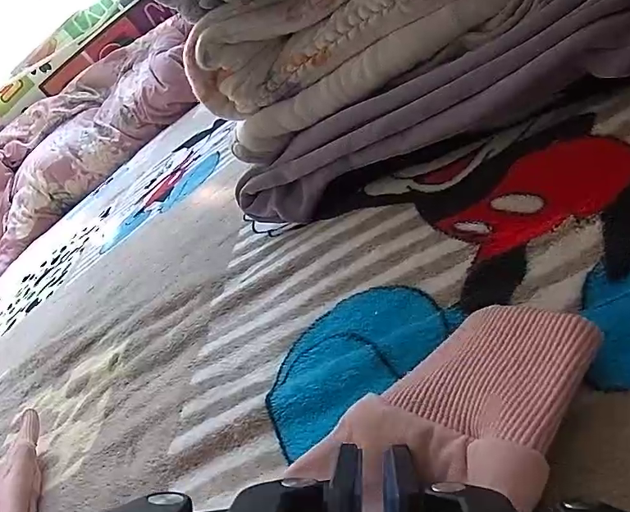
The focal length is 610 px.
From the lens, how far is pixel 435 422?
136 mm

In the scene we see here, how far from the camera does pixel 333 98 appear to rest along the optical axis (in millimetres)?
331

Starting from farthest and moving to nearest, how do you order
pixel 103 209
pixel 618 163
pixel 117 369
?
pixel 103 209, pixel 117 369, pixel 618 163

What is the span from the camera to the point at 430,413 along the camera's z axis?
0.14 m

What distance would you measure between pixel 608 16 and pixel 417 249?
14.1 centimetres

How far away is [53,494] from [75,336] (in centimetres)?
19.7

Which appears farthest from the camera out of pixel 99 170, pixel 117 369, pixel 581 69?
pixel 99 170

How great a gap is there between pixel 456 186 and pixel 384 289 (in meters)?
0.07

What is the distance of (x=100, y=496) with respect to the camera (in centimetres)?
26.3

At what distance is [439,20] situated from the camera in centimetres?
29.1

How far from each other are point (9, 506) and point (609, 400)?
0.30 meters

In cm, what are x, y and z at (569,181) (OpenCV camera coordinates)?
(10.1, -3.1, 22.9)

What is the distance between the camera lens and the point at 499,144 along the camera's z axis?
0.30 m

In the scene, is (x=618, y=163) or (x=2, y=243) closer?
(x=618, y=163)

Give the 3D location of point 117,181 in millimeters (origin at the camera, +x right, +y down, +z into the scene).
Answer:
(-383, -148, 1140)

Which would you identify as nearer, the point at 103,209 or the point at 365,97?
the point at 365,97

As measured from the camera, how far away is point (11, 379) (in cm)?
51.8

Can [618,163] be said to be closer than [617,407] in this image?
No

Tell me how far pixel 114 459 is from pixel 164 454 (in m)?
0.05

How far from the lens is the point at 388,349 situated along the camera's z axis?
0.700 feet

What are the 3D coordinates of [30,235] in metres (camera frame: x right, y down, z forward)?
(-0.724, -0.063, 1.439)

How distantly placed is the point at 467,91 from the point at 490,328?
164 mm

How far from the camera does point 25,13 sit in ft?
5.53
